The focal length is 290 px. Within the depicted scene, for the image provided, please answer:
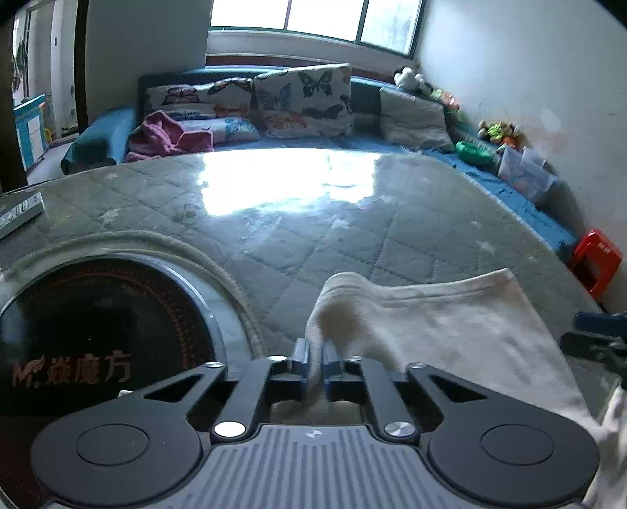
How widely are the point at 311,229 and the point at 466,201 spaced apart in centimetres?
29.1

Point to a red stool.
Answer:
(596,260)

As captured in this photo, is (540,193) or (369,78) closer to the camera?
(540,193)

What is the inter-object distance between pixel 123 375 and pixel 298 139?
1.557m

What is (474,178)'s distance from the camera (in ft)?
4.872

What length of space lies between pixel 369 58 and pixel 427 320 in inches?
112.65

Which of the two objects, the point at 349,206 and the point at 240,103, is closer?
the point at 349,206

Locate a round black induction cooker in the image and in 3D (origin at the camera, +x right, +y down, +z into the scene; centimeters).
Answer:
(98, 333), at (-15.5, 4.0, 16.2)

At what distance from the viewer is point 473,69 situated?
1.723 metres

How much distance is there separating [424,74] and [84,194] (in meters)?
3.067

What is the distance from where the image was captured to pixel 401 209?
34.5 centimetres

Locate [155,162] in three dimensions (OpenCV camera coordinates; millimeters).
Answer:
(-232, -166, 353)

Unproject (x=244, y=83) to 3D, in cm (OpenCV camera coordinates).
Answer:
(-39.7, -107.8, 132.4)

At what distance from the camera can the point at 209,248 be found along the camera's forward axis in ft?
0.785

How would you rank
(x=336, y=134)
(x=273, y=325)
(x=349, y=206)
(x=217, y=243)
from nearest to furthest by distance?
1. (x=273, y=325)
2. (x=217, y=243)
3. (x=349, y=206)
4. (x=336, y=134)

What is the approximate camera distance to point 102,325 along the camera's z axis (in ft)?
0.549

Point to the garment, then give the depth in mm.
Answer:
[451, 325], 209 mm

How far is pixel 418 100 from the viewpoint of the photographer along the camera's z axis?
5.649ft

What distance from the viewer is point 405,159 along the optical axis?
501 millimetres

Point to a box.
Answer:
(20, 212)

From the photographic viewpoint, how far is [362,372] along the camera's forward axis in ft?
0.313
